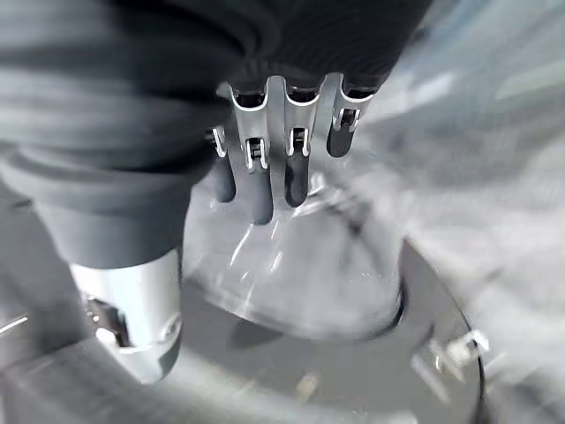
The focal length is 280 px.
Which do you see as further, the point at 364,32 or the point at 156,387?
the point at 156,387

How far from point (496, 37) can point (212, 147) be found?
34.5 centimetres

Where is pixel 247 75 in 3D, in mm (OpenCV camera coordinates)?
(-6, -46, 86)

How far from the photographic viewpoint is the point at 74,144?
0.158 feet

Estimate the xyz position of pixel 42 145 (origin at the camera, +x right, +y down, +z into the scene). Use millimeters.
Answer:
(-39, -14, 49)

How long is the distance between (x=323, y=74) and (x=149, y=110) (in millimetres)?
61

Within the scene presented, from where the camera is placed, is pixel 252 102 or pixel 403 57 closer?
pixel 252 102

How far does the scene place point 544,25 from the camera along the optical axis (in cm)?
24.3

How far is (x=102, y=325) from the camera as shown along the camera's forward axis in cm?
7.6

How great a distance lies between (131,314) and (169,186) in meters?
0.04

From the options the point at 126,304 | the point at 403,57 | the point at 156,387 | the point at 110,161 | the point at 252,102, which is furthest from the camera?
the point at 403,57

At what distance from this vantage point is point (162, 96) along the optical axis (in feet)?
0.16

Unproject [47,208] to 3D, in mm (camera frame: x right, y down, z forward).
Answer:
(-46, -3, 58)

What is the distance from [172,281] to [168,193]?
0.03 metres

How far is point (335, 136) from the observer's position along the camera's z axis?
0.16 metres

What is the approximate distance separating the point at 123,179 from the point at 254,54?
0.05 metres

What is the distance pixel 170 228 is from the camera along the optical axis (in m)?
0.07

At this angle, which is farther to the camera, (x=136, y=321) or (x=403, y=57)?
(x=403, y=57)

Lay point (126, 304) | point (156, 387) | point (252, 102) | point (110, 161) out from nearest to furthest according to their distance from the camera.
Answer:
point (110, 161) → point (126, 304) → point (252, 102) → point (156, 387)

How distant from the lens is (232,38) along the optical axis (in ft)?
0.20

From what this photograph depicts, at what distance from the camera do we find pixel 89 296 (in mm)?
71

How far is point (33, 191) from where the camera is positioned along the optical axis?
53 mm
